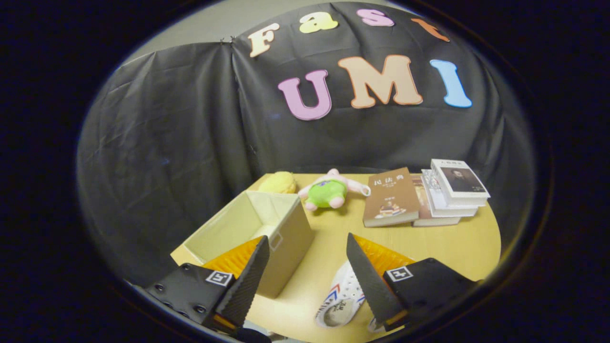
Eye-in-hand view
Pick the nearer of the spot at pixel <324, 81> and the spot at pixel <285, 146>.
The spot at pixel <324, 81>.

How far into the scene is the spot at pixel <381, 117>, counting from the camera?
Approx. 64.7 cm.

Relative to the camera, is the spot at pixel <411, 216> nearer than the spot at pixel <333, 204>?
Yes.

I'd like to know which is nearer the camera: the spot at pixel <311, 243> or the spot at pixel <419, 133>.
The spot at pixel <311, 243>.

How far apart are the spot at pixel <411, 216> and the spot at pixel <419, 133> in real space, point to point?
Approx. 51.6 cm.

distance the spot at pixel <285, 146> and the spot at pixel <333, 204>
Approx. 63.8 cm.

